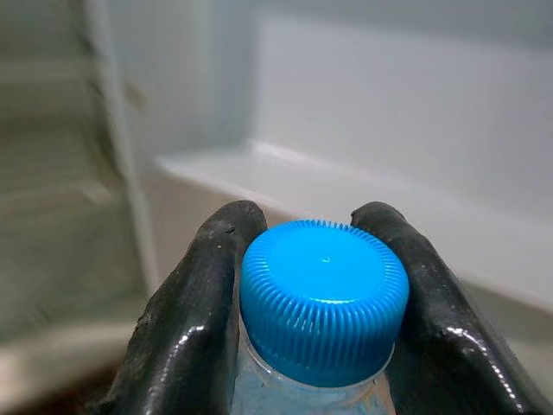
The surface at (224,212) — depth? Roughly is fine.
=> Depth: 3 in.
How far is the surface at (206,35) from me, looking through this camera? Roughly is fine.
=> Somewhere near 10 in.
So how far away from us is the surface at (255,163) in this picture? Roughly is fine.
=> Somewhere near 11 in.
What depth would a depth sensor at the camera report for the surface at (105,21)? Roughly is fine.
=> I'd estimate 8 in.
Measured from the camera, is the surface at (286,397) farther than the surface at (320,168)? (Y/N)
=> N
